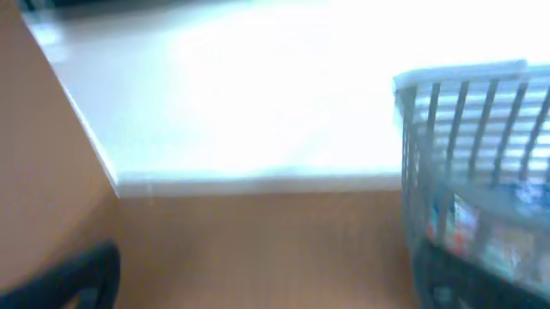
basket (x, y):
column 481, row 172
depth to the surface at column 96, row 172:
67.0 centimeters
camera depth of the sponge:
no sponge visible
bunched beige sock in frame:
0
